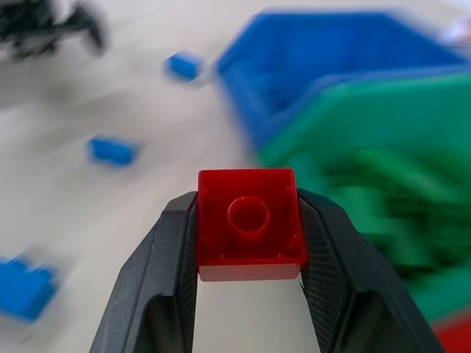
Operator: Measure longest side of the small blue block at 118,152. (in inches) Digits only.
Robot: 1.4
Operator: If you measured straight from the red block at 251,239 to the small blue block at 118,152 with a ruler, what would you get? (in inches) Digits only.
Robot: 6.4
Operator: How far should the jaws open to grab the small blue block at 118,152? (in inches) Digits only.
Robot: 0.7
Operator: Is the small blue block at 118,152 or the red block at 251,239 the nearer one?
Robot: red block
